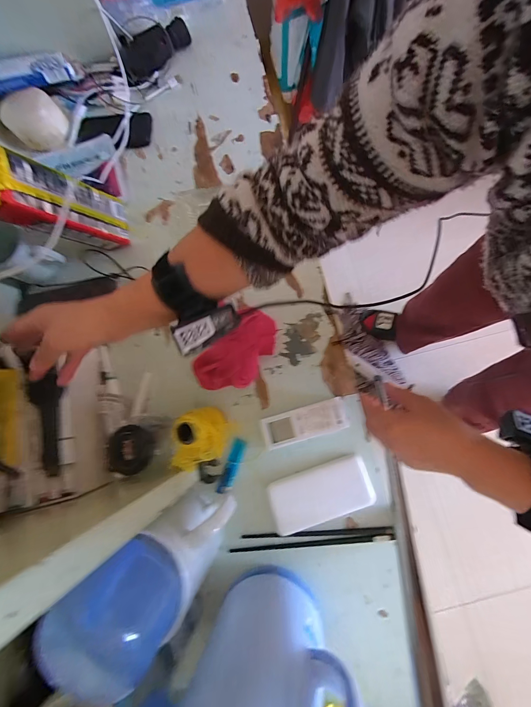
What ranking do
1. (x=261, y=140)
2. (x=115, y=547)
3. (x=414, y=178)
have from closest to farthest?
(x=414, y=178)
(x=115, y=547)
(x=261, y=140)

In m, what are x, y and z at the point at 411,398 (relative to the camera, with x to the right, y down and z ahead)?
(0.167, 0.049, 0.343)

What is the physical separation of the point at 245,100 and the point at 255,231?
460 millimetres

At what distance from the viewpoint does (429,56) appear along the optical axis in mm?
141

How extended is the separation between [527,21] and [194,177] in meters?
0.521

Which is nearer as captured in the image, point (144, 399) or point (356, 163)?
point (356, 163)

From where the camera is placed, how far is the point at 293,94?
1033 millimetres

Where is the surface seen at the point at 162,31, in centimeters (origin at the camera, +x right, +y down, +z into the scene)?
(-18.5, -58.5, 52.1)

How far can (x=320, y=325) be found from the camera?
480 mm

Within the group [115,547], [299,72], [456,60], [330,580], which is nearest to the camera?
[456,60]

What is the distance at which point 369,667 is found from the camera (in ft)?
1.379

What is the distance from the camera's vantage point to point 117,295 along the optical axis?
1.050 feet

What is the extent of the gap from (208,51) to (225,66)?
40 millimetres

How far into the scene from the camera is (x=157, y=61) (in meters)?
0.549

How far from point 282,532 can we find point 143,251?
1.601ft

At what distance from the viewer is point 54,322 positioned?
320 mm

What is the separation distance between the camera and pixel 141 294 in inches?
12.48

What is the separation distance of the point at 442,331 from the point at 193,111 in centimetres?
76.6

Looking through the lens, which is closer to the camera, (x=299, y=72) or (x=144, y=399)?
(x=144, y=399)

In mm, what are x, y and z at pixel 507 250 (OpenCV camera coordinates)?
(221, -94, 255)

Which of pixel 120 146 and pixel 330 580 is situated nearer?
pixel 330 580

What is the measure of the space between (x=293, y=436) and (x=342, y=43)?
1.080 m

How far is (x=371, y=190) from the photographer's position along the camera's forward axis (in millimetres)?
209
